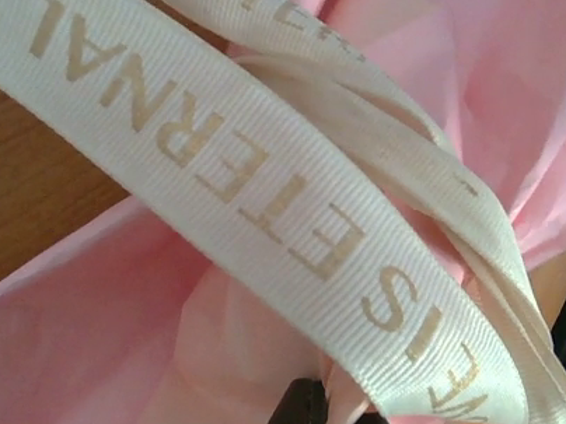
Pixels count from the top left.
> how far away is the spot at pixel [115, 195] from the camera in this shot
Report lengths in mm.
Depth: 155 millimeters.
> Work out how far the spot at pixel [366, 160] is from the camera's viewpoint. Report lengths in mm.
The depth is 93 millimeters.
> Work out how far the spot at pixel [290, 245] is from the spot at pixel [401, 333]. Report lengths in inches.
0.8 inches
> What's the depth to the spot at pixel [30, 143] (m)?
About 0.141 meters.
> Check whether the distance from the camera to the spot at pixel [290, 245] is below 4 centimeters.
nope
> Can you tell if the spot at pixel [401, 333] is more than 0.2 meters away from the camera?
nope
